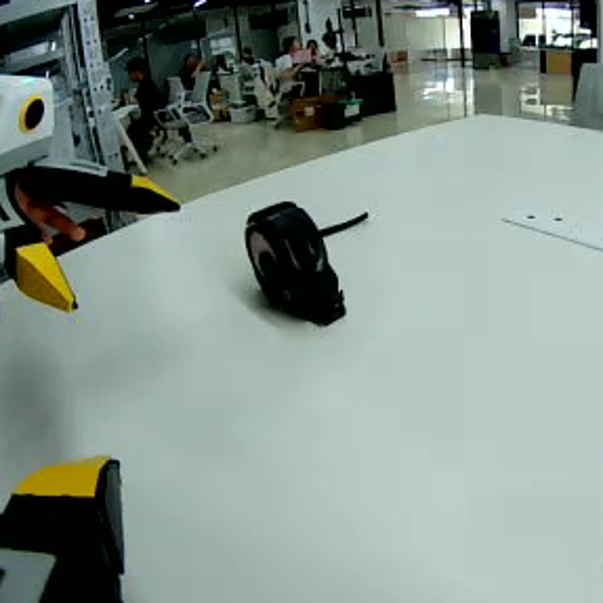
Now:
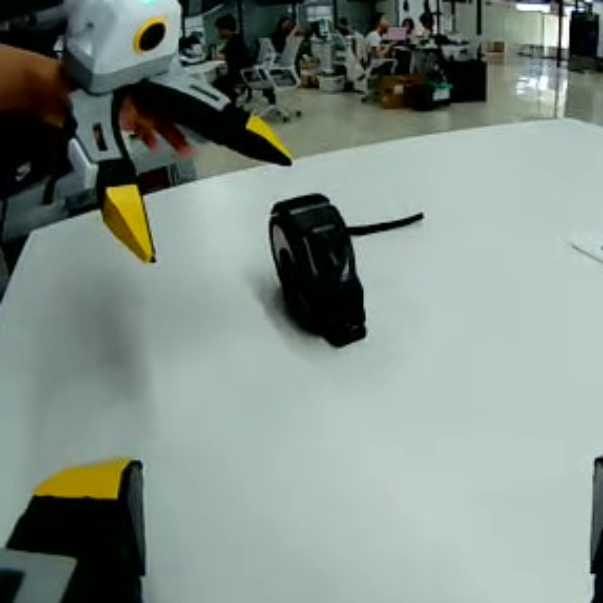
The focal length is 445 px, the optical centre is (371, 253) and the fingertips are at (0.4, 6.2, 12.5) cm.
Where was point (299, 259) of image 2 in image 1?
[281, 257]
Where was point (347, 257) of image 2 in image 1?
[320, 250]
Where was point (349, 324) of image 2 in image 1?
[332, 304]
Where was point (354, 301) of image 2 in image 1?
[331, 286]
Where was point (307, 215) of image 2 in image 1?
[282, 219]
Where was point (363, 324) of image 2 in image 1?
[342, 304]
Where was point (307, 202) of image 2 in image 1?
[279, 209]
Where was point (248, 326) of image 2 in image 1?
[236, 323]
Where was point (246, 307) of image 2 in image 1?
[231, 308]
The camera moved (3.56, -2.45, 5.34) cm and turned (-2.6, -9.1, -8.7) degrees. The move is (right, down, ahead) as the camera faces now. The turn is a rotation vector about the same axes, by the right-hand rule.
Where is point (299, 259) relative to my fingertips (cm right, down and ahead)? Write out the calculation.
Same point in image 1: (281, 257)
Lens distortion: small
Corrected for the turn = (281, 257) rotated by (2.6, 9.1, 8.7) degrees = (354, 229)
Disparity in x = 354 - 299 = 55 px
Pixels from centre = 354 - 371 = -17 px
Depth = (focal length * move right - pixels from centre * move ahead) / disparity = (445 * 3.56 - (-17) * 5.34) / 55 = (1584.2 - (-90.78)) / 55 = 1674.98 / 55 = 30.5 cm
Right of the camera = (x - centre x) * depth / focal length = (299 - 371) * 30.5 / 445 = -4.9 cm
Down from the camera = (y - centre y) * depth / focal length = (259 - 253) * 30.5 / 445 = 0.4 cm
From the fingertips = (right, down, depth) - fingertips = (-4.9, 0.4, 30.5) - (0.4, 6.2, 12.5) = (-5.3, -5.8, 18.0) cm
Would the fingertips close on that exact spot? no
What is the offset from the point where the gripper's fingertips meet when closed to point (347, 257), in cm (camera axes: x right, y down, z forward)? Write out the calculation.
Same point in image 1: (320, 250)
Lens distortion: small
Corrected for the turn = (320, 250) rotated by (2.6, 9.1, 8.7) degrees = (393, 228)
Disparity in x = 393 - 347 = 46 px
Pixels from centre = 393 - 371 = 22 px
Depth = (focal length * move right - pixels from centre * move ahead) / disparity = (445 * 3.56 - 22 * 5.34) / 46 = (1584.2 - 117.48) / 46 = 1466.72 / 46 = 31.9 cm
Right of the camera = (x - centre x) * depth / focal length = (347 - 371) * 31.9 / 445 = -1.7 cm
Down from the camera = (y - centre y) * depth / focal length = (257 - 253) * 31.9 / 445 = 0.3 cm
From the fingertips = (right, down, depth) - fingertips = (-1.7, 0.3, 31.9) - (0.4, 6.2, 12.5) = (-2.1, -5.9, 19.4) cm
Would the fingertips close on that exact spot? no
